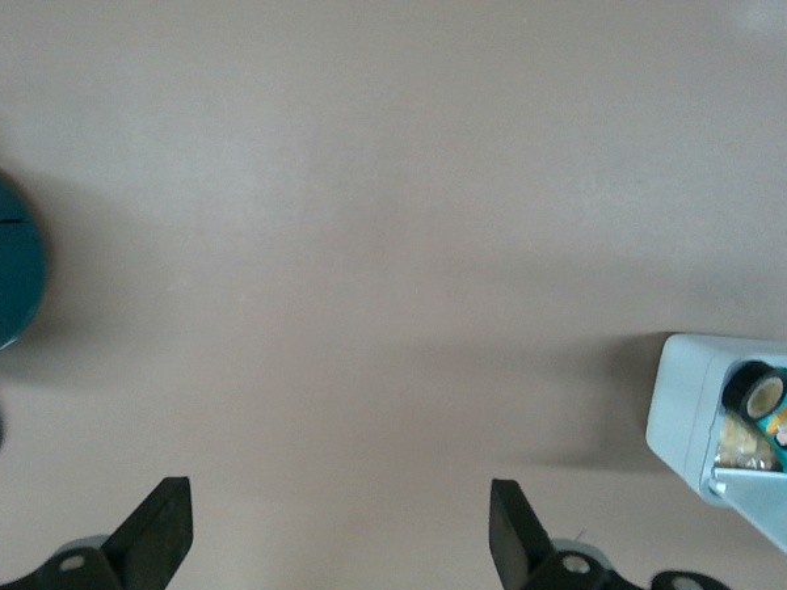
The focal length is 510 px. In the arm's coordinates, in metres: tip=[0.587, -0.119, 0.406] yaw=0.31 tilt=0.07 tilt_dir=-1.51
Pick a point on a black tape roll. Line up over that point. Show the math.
Black tape roll: pixel (754, 392)
Going straight down, the gripper lands at: (369, 319)
Offset right in the image: about 0.334 m
Offset up in the image: about -0.047 m
Image right, in the arm's axes = (cos(yaw), sin(yaw)) = (cos(0.31), sin(0.31)) = (0.952, 0.305)
Image up, in the arm's axes = (-sin(yaw), cos(yaw)) = (-0.305, 0.952)
Move = offset right * image right + offset up * image up = 0.334 * (0.952, 0.305) + (-0.047) * (-0.305, 0.952) = (0.332, 0.057) m
New position = tip + move = (0.587, -0.119) + (0.332, 0.057) = (0.919, -0.062) m
Length of the move = sqrt(0.332^2 + 0.057^2) = 0.337 m
Lined up before moving (within 0.02 m)? 0.337 >= 0.02, so no
